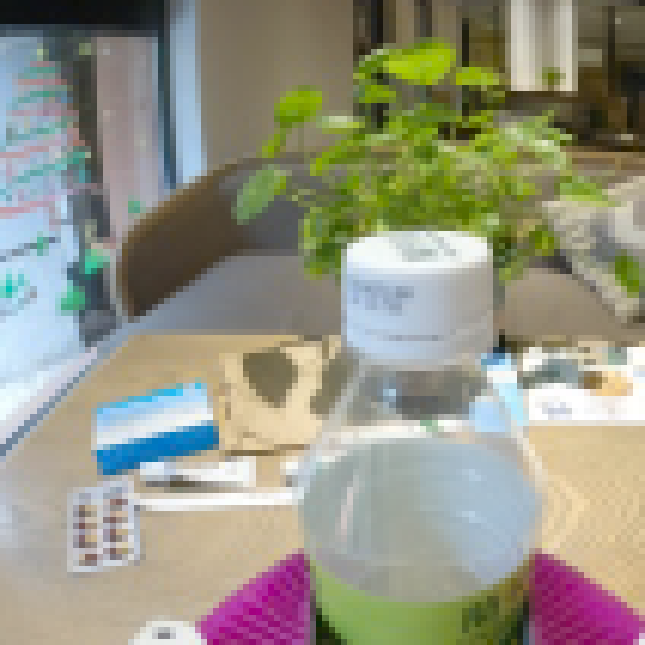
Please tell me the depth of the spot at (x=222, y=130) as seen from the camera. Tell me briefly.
The spot at (x=222, y=130) sits 1.9 m from the camera.
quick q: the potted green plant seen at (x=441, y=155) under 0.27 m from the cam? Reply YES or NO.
NO
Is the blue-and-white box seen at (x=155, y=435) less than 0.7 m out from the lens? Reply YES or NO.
YES
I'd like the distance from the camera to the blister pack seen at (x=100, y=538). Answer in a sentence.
The z-distance from the camera to the blister pack seen at (x=100, y=538) is 0.3 m.
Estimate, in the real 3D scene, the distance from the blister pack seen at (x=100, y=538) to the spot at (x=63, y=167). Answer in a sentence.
The straight-line distance between the blister pack seen at (x=100, y=538) and the spot at (x=63, y=167) is 1.2 m.
